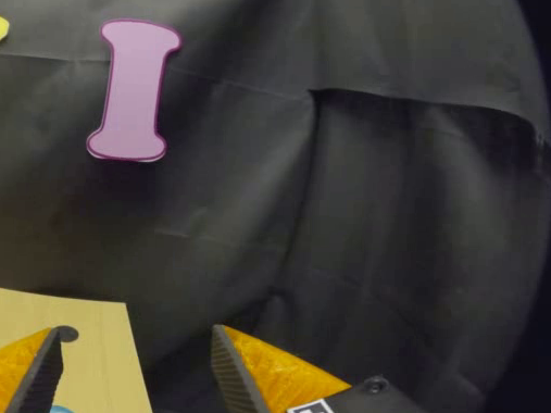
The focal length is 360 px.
greater camera distance (the point at column 91, row 179, the point at column 200, row 189): point at column 200, row 189
Euclidean the point at column 14, row 267–the point at column 232, row 202 (inches): 20.4
farther of the point at column 241, row 287 and the point at column 140, row 262: point at column 241, row 287
which farther the point at column 288, row 112 or the point at column 14, row 267: point at column 288, row 112
camera range to the point at column 232, row 202 (inches): 32.2
the point at column 91, row 179 / the point at column 140, row 262 distance (inches): 9.4
